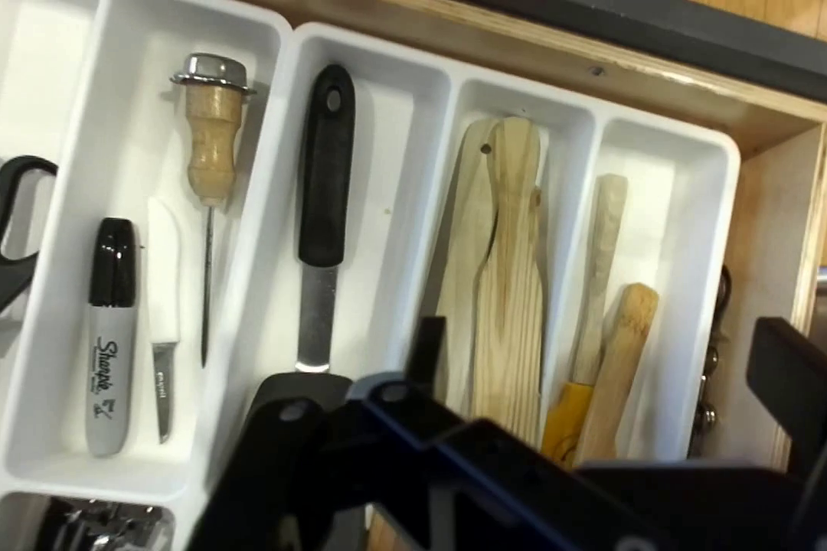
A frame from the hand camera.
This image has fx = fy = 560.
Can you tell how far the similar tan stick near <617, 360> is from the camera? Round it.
That's 38 centimeters.

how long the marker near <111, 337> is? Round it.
14 centimeters or so.

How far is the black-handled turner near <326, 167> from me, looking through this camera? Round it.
35 centimeters, roughly.

